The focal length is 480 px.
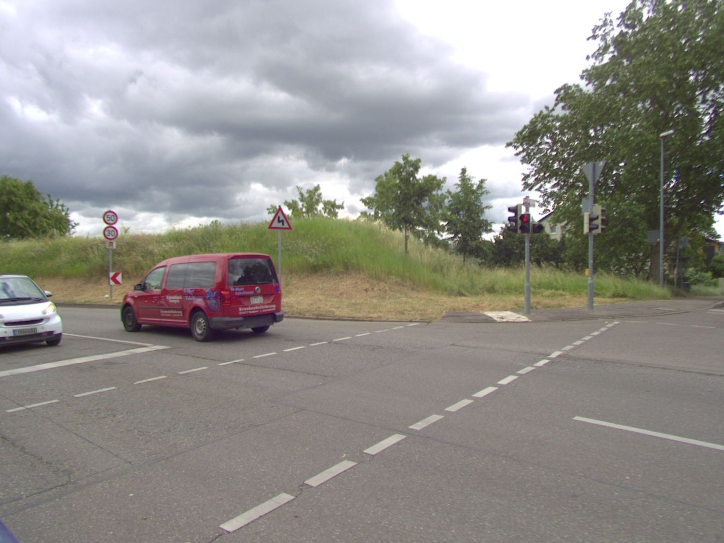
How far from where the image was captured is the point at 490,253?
2567 cm

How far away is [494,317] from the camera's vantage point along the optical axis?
13.1 metres

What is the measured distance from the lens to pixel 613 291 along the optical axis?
17.7 m

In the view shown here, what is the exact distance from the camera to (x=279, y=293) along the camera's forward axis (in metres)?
9.46

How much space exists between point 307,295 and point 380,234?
50.2 feet

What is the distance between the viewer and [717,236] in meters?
37.2

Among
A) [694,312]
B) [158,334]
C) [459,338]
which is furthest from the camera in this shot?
[694,312]

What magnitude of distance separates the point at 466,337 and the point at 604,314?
5.99 metres

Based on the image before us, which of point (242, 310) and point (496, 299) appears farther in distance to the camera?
point (496, 299)

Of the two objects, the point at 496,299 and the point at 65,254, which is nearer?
the point at 496,299

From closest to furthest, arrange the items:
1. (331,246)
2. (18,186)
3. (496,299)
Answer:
(496,299), (331,246), (18,186)

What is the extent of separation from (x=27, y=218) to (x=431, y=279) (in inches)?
1412

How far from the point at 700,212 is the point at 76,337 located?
37183 millimetres

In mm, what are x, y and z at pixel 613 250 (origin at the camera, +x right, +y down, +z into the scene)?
(15289, -1235, 29417)

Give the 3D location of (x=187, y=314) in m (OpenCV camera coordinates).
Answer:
(-3.72, 0.89, 10.25)

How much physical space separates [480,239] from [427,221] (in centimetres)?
573

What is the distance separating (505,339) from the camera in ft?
31.3

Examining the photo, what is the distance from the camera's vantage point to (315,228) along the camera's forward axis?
21.6 metres

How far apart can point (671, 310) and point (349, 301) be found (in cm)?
983

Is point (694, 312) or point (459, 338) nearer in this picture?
point (459, 338)

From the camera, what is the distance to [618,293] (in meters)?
17.7

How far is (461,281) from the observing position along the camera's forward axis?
62.1 ft

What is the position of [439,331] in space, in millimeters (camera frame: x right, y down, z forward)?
(1773, 1317, 11038)
